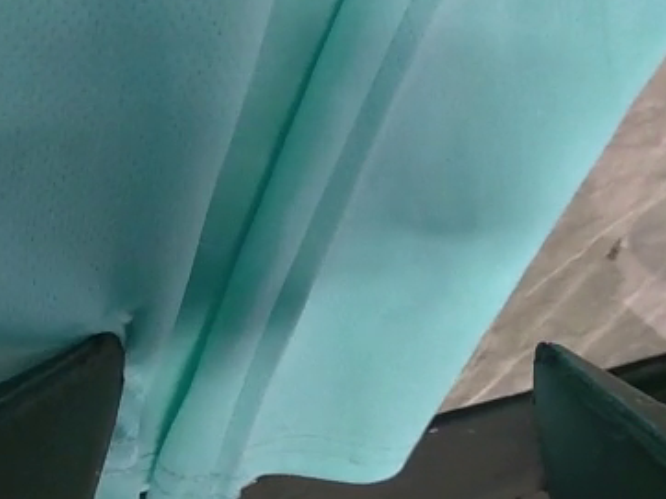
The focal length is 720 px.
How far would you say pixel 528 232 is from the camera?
0.600 ft

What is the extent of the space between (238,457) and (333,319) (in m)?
0.040

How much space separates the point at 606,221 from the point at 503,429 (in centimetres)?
10.8

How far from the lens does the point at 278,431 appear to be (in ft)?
0.593

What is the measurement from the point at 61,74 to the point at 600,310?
230mm

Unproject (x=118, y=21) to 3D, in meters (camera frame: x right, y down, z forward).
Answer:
(-0.032, -0.034, 0.108)

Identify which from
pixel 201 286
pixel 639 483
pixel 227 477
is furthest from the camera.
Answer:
pixel 227 477

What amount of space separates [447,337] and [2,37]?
5.13 inches

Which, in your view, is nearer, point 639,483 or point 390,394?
point 639,483

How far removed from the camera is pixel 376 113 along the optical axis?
5.50 inches

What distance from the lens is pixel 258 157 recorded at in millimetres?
138

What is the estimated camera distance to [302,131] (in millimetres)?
137

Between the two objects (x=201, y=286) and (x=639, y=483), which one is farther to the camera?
(x=201, y=286)

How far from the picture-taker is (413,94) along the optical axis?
144 mm

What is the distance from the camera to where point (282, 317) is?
15.5 centimetres

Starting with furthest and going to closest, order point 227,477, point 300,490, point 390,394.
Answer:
point 300,490 > point 390,394 > point 227,477

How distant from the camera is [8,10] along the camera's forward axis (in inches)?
3.96

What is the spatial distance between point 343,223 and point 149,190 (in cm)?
4.3

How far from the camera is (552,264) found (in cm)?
23.4

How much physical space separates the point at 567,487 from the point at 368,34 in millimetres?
86

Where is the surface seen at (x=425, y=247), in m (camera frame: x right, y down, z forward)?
(0.022, 0.000, 0.171)

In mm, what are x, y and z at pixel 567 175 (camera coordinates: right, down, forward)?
(58, -18, 176)

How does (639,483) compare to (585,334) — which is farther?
(585,334)
